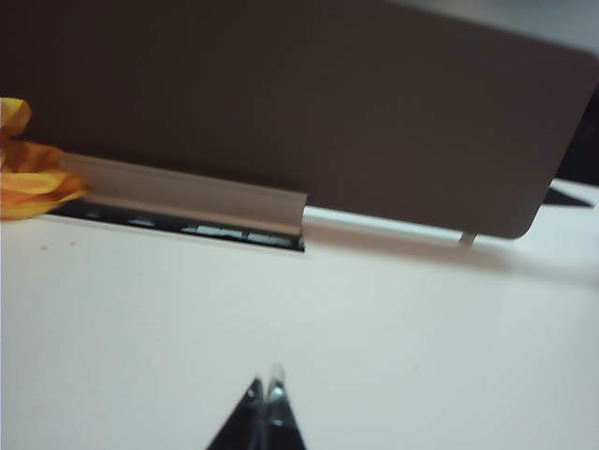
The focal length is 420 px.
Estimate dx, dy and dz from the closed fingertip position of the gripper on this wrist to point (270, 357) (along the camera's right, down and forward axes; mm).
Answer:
(-27, 88, 312)

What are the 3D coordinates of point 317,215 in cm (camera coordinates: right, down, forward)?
(1.9, -2.0, 77.1)

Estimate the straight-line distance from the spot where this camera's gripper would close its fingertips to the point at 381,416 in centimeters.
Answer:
31.1

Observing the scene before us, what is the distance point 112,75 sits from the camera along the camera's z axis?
595 mm

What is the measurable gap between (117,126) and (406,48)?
1.434 feet

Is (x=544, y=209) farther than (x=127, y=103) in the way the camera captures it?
Yes

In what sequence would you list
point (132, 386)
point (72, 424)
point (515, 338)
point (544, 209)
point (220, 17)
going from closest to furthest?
point (72, 424), point (132, 386), point (515, 338), point (220, 17), point (544, 209)

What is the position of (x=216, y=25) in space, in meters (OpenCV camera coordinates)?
(-0.123, -0.272, 0.580)

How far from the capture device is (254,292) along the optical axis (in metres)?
0.499

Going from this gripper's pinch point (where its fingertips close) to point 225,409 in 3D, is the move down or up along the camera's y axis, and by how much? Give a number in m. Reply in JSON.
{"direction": "down", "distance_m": 0.109}

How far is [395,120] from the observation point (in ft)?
2.171

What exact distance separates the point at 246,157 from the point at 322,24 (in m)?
0.220

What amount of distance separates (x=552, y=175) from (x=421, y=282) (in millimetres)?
328

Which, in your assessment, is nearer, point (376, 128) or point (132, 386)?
point (132, 386)

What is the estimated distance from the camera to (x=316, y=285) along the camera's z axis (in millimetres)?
544

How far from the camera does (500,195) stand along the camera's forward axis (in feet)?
2.432

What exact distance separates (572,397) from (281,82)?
53.1 centimetres

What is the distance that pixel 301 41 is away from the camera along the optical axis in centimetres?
59.9

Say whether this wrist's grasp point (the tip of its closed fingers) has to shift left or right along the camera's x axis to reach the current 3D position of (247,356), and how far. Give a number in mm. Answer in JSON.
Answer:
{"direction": "left", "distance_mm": 47}

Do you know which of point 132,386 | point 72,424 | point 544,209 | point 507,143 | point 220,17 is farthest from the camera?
point 544,209

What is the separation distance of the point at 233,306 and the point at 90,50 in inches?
15.94

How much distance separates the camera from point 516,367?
477 mm

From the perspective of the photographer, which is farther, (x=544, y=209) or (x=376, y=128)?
(x=544, y=209)

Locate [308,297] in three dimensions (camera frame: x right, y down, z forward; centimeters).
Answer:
(0.1, 8.7, 51.4)

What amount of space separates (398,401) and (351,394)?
0.145 feet

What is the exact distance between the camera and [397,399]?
393mm

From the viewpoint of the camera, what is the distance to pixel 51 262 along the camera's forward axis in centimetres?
47.2
